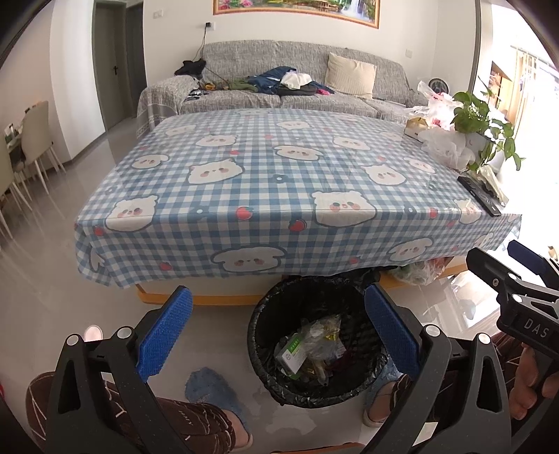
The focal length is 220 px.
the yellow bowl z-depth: not visible
blue checked bear cloth pixel: (280, 168)
can see the black liner: yes
